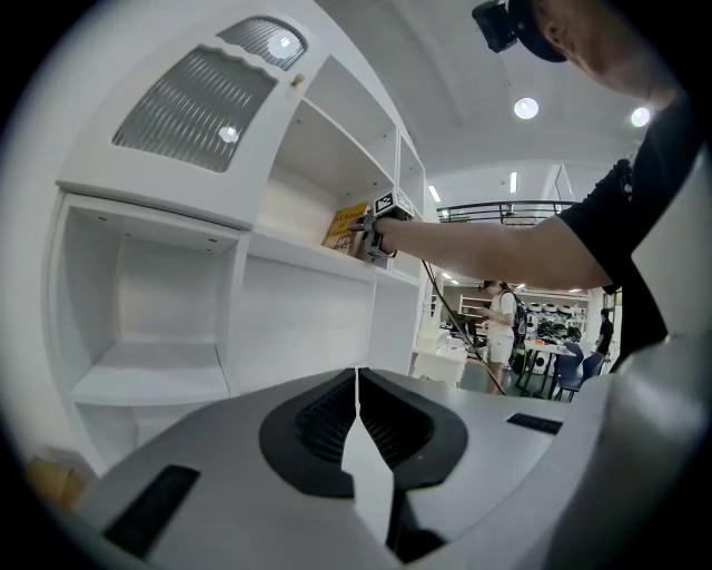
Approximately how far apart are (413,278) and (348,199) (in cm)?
42.7

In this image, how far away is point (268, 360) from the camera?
1.584ft

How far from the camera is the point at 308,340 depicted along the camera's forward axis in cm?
59.8

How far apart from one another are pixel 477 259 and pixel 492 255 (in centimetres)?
2.6

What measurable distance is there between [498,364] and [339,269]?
2.046 meters

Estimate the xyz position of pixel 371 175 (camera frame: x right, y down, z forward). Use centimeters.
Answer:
(5.4, -36.9, 49.8)

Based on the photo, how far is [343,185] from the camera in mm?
571

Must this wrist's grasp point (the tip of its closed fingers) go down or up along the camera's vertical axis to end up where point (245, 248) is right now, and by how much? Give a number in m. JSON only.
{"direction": "up", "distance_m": 0.109}

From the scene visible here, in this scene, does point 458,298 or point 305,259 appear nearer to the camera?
point 305,259

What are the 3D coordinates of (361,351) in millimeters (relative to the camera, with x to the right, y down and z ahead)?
(32, 335, 835)

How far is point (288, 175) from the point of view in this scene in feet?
1.594

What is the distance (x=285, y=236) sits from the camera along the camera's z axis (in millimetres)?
263

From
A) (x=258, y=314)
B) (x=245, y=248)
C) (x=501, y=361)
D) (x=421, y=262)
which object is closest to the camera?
(x=245, y=248)

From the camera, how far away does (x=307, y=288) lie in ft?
1.931

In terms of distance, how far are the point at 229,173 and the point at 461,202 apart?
222.79 inches

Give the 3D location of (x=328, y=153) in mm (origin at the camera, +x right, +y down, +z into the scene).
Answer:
(-76, -390, 413)

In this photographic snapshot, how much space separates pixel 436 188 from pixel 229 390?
19.425 feet

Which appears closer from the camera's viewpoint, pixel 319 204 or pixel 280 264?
pixel 280 264

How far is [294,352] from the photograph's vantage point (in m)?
0.553

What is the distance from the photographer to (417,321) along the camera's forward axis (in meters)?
1.498

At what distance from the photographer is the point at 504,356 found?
136.9 cm

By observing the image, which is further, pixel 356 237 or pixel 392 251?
pixel 356 237

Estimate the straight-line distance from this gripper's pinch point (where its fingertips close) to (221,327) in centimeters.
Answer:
28.8

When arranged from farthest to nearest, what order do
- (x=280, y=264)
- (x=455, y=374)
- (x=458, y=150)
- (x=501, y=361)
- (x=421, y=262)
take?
(x=458, y=150) → (x=501, y=361) → (x=455, y=374) → (x=421, y=262) → (x=280, y=264)

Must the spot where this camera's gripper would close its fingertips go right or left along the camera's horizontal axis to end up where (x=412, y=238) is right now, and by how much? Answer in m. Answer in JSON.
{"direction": "right", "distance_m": 0.114}

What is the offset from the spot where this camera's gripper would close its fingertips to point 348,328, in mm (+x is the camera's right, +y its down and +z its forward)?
(-35, 142, 649)

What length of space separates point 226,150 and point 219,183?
0.187 feet
